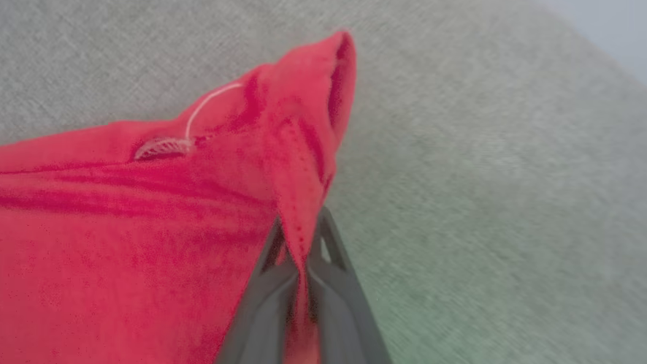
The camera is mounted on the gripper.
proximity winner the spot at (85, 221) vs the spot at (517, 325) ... the spot at (85, 221)
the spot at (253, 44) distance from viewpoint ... 6 in
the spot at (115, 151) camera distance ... 5 in
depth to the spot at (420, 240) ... 6 in
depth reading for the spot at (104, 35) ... 6 in
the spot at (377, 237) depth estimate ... 6 in
